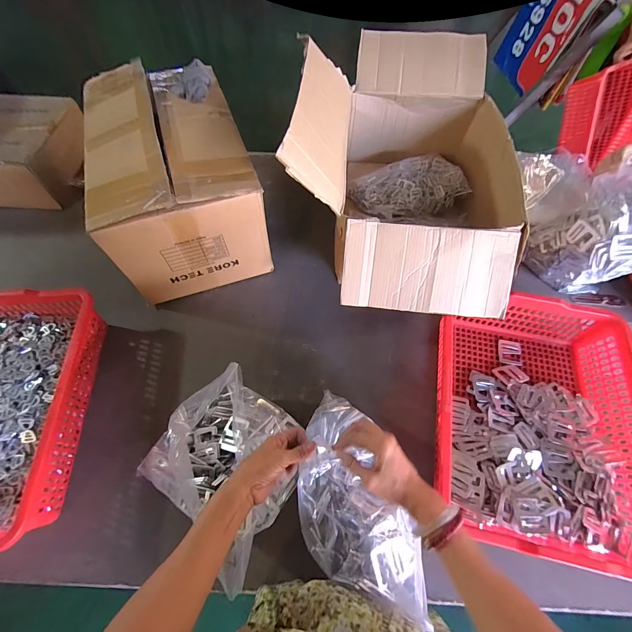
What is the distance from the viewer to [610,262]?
0.677 meters

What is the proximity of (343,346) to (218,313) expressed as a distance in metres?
0.331

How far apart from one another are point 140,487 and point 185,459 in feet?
0.695

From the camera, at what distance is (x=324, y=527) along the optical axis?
511 millimetres

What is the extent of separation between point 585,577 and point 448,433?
1.079 ft

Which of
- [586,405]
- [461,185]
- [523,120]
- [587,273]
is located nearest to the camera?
[586,405]

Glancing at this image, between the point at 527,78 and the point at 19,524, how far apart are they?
246.8cm

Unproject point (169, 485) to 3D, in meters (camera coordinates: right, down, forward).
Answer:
(-0.268, 0.310, 0.559)

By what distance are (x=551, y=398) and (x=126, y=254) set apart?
965 mm

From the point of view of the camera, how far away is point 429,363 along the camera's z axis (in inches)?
28.72

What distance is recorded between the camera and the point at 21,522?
1.583 ft

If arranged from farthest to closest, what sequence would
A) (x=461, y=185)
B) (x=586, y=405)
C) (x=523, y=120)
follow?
(x=523, y=120), (x=461, y=185), (x=586, y=405)

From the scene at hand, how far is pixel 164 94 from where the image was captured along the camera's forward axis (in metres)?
0.787

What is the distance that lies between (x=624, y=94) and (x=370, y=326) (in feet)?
5.356

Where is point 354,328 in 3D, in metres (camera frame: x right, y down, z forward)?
(0.096, 0.031, 0.759)

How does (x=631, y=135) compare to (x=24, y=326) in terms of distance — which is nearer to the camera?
(x=24, y=326)

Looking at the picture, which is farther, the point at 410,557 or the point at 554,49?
the point at 554,49

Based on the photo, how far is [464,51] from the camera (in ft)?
2.775

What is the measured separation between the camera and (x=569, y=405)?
0.655m

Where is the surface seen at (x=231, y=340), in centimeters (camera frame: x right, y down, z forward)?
(-20.5, 6.0, 73.9)

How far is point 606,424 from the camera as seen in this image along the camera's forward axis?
622mm

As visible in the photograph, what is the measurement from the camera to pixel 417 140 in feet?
3.349

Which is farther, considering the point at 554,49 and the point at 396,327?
the point at 554,49
